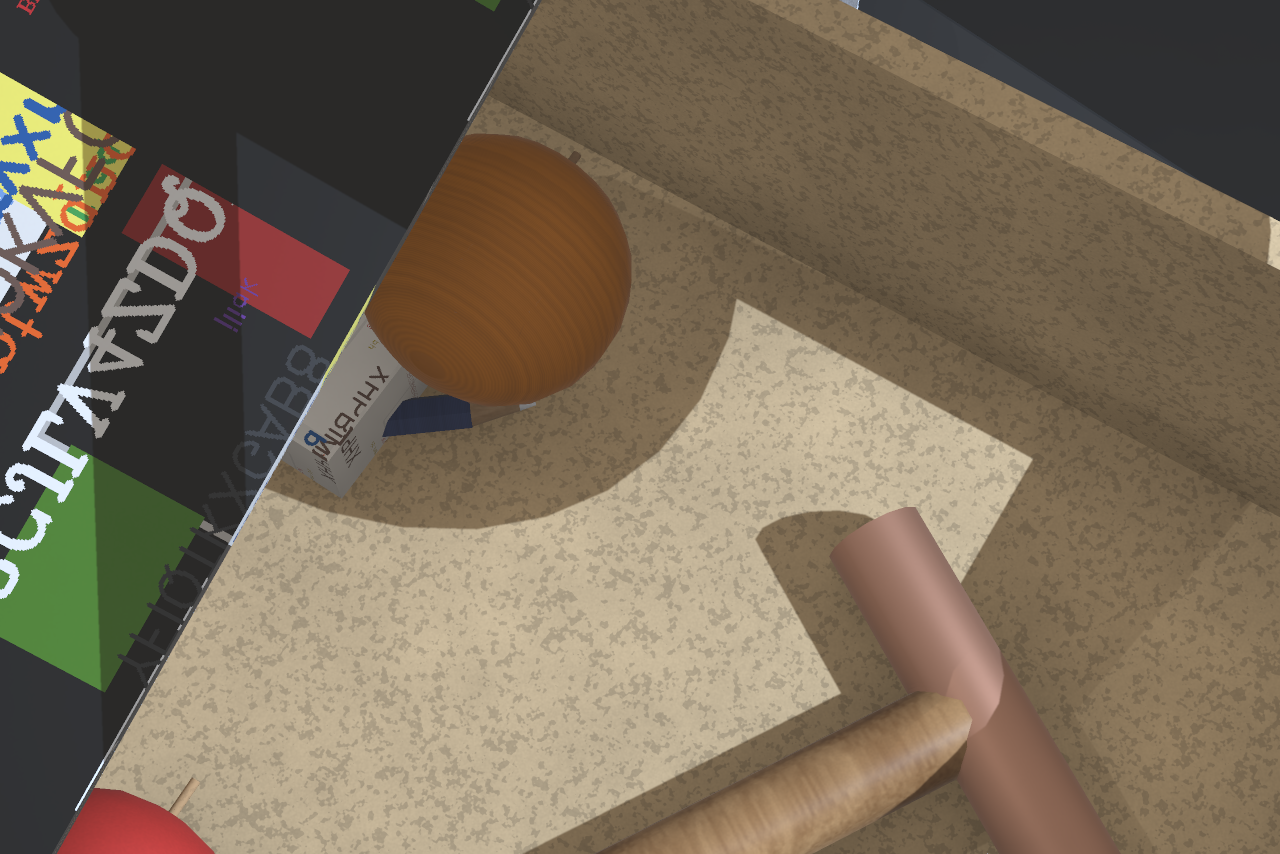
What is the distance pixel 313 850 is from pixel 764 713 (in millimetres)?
123

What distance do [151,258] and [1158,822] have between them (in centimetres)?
29.5

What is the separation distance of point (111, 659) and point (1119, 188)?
249 mm

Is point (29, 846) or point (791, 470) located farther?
point (791, 470)

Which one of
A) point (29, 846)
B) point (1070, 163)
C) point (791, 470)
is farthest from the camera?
point (791, 470)

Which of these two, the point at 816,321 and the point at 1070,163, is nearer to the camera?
the point at 1070,163

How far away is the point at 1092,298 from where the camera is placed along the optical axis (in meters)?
0.556

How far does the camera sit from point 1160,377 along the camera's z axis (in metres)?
0.571

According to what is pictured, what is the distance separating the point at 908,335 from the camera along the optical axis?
2.038 feet

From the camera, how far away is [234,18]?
0.462 meters

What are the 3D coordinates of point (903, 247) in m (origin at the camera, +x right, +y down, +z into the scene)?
(0.071, -0.048, 0.588)

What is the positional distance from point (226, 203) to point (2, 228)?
0.150 feet

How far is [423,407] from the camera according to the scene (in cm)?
60.3

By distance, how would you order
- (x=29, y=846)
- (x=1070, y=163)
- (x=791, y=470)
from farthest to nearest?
(x=791, y=470), (x=1070, y=163), (x=29, y=846)

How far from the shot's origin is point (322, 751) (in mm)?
577

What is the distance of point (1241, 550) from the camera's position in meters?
0.596

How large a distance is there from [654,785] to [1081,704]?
11.5 cm

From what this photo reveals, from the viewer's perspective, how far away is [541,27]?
0.597 m

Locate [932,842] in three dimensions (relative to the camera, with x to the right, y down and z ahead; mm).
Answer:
(76, 107, 566)

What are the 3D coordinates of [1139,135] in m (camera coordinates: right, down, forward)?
(0.379, -0.221, 1.662)

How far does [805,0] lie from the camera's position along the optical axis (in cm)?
52.6

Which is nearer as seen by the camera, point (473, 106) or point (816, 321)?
point (473, 106)

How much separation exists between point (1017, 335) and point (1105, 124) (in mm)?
92
